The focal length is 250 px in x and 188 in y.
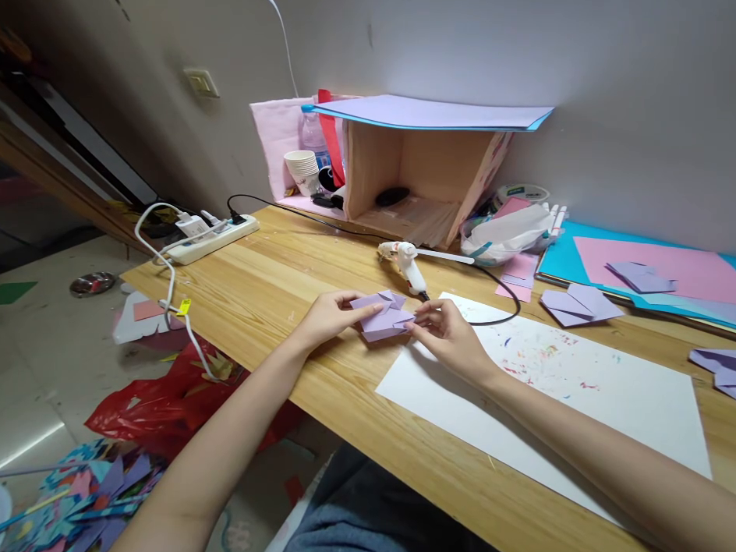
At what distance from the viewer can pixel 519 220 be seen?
38.0cm

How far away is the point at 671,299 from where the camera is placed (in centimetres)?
35.8

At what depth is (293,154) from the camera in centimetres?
53.8

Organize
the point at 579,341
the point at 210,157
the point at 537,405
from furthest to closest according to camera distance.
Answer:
the point at 210,157 > the point at 579,341 > the point at 537,405

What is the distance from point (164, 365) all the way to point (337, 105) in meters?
1.377

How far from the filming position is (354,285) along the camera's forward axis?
15.99 inches

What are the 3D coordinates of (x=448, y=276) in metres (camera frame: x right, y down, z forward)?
(0.136, 0.001, 0.417)

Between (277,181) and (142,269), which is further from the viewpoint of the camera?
(277,181)

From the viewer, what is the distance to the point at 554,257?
42.5cm

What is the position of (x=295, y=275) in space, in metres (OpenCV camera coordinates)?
(-0.127, -0.001, 0.430)

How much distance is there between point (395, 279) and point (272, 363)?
239 mm

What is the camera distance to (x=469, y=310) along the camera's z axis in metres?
0.367

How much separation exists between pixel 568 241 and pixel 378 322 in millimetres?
404

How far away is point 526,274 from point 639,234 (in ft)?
0.773

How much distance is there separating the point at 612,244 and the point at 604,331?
22.6 cm

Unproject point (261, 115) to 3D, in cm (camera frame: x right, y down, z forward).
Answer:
(-20.2, -40.4, 45.5)

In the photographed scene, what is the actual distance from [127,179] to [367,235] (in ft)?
6.038

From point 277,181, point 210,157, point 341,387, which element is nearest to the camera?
point 341,387

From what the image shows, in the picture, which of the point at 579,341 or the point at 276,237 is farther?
the point at 276,237

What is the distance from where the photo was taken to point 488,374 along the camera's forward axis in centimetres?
25.7

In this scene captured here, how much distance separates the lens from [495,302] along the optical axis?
375mm

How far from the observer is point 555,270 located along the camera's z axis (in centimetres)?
40.4

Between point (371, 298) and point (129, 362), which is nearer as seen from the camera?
point (371, 298)
